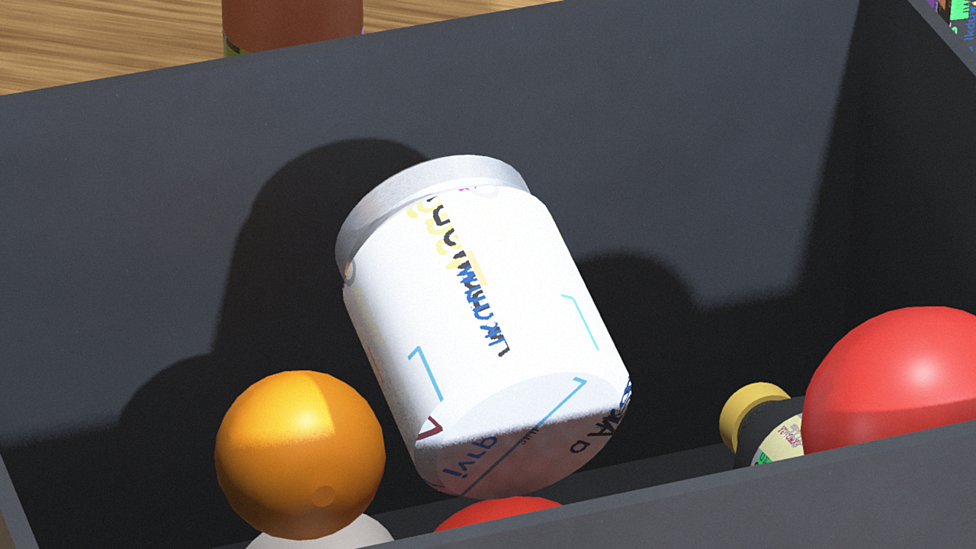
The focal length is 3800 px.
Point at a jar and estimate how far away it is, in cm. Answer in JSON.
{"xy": [479, 329], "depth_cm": 129.1}
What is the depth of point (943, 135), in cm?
141.4
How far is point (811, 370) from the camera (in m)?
1.552
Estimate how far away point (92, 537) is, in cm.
147.3
